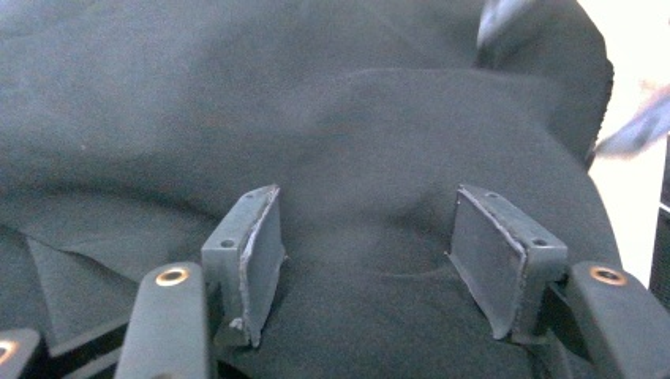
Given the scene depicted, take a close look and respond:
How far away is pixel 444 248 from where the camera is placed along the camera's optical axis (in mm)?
146

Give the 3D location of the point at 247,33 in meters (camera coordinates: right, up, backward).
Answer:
(-0.049, 0.087, -0.189)

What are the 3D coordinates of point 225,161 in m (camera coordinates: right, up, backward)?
(-0.050, 0.013, -0.156)

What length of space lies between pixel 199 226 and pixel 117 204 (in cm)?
3.6

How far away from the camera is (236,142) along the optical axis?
161 mm

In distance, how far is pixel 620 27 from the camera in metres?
0.242

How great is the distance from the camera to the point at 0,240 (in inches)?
5.05

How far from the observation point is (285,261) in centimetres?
13.4

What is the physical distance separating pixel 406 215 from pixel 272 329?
0.244 ft

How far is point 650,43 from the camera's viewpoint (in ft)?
0.780

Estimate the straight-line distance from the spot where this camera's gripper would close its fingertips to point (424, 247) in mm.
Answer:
46

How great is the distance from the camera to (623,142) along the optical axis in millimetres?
189

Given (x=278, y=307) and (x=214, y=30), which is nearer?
(x=278, y=307)

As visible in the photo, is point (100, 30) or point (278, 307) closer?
point (278, 307)

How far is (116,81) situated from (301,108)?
3.73 inches

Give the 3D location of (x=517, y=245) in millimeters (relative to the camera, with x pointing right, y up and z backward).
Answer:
(42, -13, -78)

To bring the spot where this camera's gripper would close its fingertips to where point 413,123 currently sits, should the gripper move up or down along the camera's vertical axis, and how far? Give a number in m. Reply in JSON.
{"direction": "up", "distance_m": 0.041}

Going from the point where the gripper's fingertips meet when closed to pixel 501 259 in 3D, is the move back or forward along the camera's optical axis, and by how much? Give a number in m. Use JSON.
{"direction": "back", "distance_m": 0.028}

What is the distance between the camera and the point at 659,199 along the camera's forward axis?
17.4 centimetres

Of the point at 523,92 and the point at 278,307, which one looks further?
the point at 523,92

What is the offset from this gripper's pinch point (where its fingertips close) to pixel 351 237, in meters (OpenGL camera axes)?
(-0.003, -0.013, -0.032)

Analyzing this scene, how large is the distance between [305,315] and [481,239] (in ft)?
0.203

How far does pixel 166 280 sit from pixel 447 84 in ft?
0.564

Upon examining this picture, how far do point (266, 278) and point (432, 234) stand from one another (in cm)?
8.3

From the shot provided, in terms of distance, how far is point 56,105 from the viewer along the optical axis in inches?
6.49
